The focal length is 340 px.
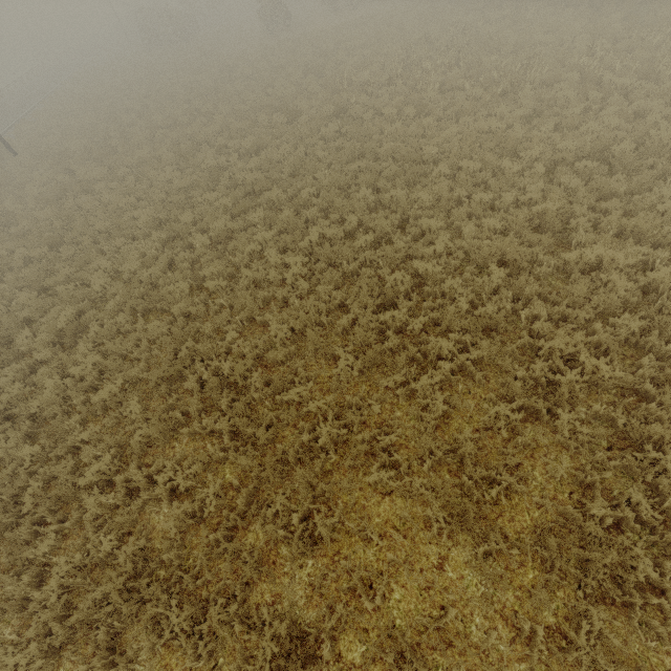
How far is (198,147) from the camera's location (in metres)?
16.0

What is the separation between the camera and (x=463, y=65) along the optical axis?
15.5 meters

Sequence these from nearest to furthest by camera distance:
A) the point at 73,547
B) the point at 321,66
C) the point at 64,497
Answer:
1. the point at 73,547
2. the point at 64,497
3. the point at 321,66

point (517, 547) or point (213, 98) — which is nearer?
point (517, 547)

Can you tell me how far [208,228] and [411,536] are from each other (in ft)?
35.2

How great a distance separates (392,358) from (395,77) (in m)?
15.2

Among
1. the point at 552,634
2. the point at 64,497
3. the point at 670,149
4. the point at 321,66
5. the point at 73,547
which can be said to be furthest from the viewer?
the point at 321,66

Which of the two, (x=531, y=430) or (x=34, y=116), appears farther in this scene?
(x=34, y=116)

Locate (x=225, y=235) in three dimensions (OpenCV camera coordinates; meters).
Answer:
(-3.37, -3.08, 10.33)

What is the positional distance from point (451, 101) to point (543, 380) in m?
13.2

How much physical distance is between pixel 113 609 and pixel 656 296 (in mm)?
10695

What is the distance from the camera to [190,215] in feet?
38.6

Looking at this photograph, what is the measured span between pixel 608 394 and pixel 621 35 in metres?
17.3

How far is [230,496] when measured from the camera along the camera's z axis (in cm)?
597

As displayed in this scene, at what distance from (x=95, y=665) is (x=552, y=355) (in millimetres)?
8552

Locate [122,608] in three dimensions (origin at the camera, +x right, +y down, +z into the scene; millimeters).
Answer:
(-3209, 4108, 5047)

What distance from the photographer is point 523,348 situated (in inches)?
260

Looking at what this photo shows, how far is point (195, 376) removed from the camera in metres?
7.40

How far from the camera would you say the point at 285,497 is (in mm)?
5773

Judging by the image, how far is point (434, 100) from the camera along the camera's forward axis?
14.1 metres

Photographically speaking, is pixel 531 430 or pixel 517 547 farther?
pixel 531 430

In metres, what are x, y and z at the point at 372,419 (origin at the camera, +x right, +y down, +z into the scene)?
(0.70, 1.59, 6.32)

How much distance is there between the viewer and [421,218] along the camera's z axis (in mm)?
9359
